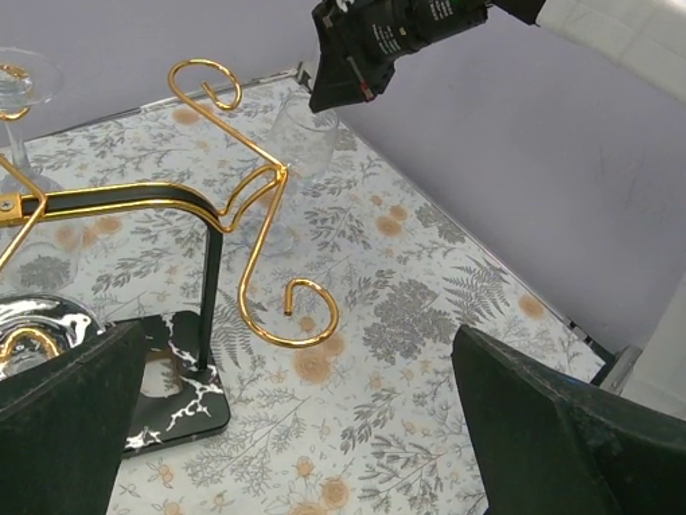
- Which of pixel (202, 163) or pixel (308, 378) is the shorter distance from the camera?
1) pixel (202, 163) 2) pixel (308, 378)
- 2) pixel (308, 378)
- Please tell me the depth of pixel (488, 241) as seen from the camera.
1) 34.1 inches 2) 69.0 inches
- 1) 34.1 inches
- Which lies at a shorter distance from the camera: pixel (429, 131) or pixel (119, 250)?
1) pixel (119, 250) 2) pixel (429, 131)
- 1) pixel (119, 250)
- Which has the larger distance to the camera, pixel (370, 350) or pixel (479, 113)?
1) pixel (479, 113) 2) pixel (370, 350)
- 1) pixel (479, 113)
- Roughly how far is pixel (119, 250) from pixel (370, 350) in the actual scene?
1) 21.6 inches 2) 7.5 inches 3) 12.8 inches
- 3) 12.8 inches
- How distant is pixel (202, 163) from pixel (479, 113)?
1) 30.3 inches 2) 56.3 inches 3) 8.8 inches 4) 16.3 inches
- 4) 16.3 inches
